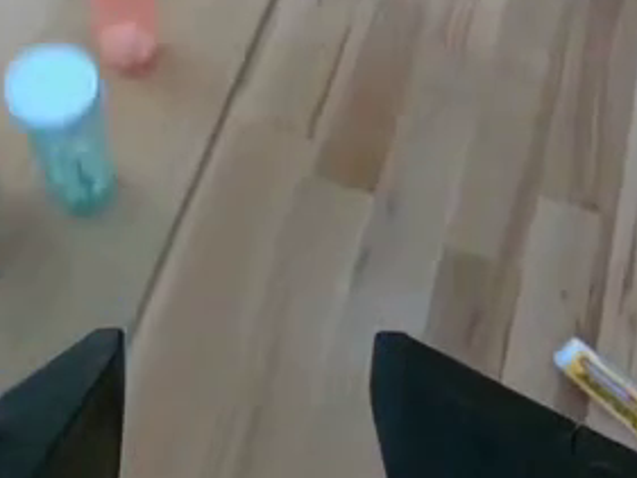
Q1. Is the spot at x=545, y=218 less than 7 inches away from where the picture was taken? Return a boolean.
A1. False

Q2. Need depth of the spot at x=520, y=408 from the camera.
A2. 3 inches

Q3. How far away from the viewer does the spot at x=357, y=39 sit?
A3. 19 inches

